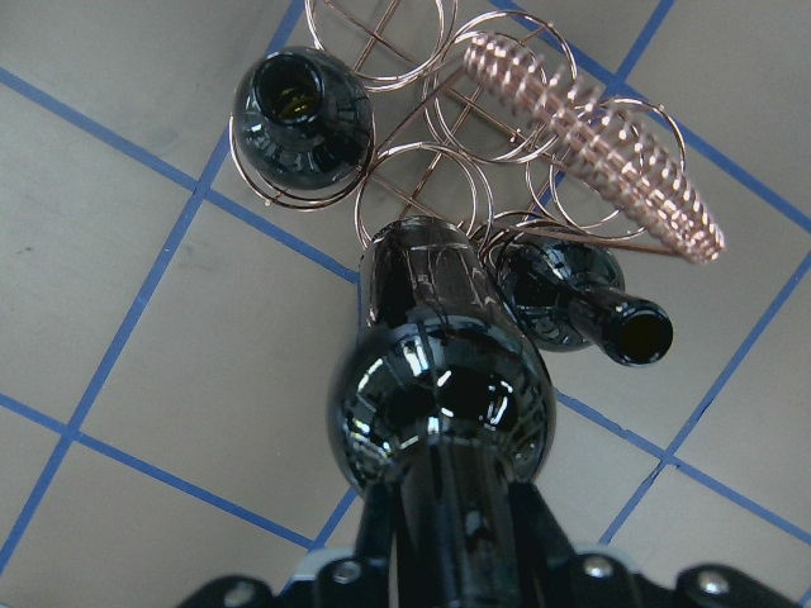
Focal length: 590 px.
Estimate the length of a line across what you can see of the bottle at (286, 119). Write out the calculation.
Physical size ≈ 7.1 cm
Edge pixels: (232, 119), (371, 119)
Size in pixels = 371 - 232 = 139 px
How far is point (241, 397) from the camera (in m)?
0.499
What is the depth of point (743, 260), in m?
0.501
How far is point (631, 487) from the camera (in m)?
0.549
